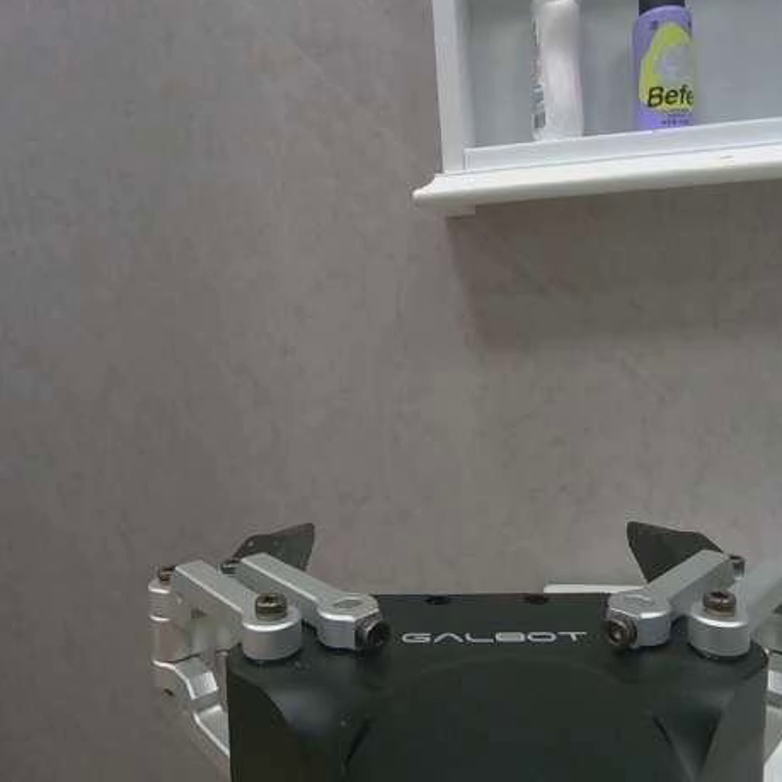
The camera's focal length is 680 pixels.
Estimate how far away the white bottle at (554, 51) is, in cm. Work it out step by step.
Physical size ≈ 3.6 cm
Opposite edges: (536, 52), (580, 51)
Size in pixels = √((580 − 536)² + (52 − 51)²) = 44 px
Distance from the camera = focal length × physical size ÷ size in pixels = 680 × 3.6 ÷ 44 = 55.6 cm
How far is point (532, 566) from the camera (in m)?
0.683
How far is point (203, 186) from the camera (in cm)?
68.4
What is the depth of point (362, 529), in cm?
71.3
